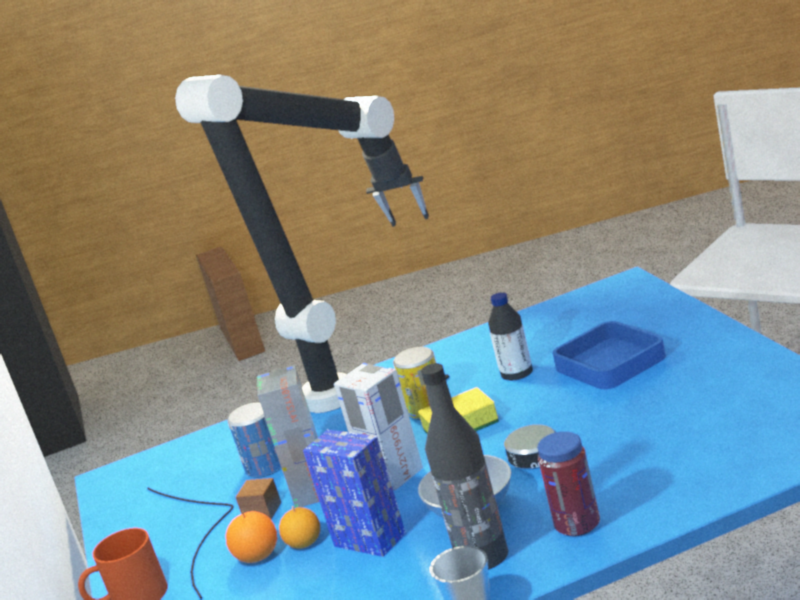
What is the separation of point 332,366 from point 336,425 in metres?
0.119

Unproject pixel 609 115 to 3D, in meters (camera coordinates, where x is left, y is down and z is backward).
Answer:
(-0.846, -0.745, -4.876)

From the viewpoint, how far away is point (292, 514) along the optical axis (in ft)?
5.968

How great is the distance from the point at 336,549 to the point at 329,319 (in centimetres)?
52.1

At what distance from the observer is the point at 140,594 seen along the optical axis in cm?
178.0

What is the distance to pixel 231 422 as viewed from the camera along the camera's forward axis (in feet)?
6.700

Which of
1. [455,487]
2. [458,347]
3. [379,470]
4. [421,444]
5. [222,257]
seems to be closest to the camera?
[455,487]

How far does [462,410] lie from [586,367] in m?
0.229

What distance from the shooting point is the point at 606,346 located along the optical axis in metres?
2.191

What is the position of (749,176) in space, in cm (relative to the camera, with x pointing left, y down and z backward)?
(-96.6, -34.1, -333.6)

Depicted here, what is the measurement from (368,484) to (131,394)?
119.49 inches

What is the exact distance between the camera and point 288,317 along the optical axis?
2.192 m

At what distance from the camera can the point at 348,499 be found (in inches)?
68.64

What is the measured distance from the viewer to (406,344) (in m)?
4.385

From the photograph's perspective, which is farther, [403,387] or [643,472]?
[403,387]

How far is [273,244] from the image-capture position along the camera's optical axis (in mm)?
2111

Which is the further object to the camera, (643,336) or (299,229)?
(299,229)

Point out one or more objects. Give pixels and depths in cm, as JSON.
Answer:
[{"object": "box", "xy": [355, 492], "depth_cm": 172.7}]
